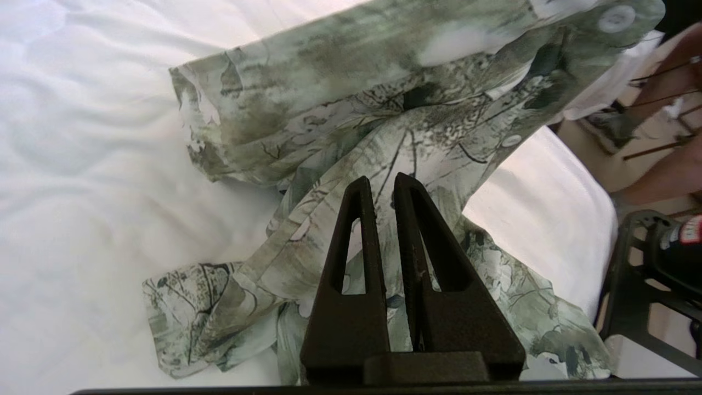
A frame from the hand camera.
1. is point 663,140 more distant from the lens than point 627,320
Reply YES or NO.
YES
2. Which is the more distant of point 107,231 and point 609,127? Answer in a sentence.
Point 609,127 lies farther out.
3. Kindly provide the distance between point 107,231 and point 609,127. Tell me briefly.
Estimated: 203.4 cm.
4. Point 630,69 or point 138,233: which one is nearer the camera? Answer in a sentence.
Point 138,233 is in front.
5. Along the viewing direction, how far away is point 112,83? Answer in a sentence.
That's 33.4 cm.
